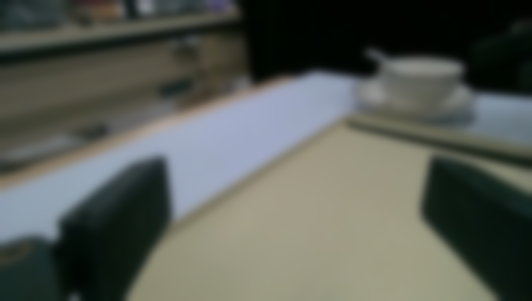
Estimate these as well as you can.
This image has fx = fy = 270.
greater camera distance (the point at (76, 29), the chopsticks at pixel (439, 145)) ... point at (76, 29)
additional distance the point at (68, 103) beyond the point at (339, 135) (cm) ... 80.9
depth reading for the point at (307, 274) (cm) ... 19.3
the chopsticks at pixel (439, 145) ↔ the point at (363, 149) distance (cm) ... 9.1
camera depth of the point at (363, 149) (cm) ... 33.5
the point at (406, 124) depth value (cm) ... 37.0
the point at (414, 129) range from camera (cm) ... 36.3
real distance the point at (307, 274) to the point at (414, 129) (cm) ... 26.6
